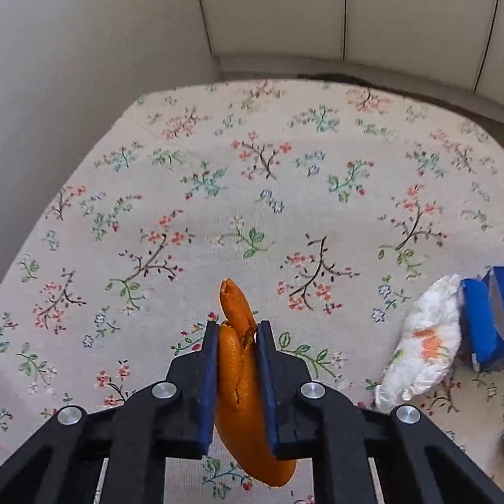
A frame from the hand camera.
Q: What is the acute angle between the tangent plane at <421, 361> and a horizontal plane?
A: ~20°
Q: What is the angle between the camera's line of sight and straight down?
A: ~30°
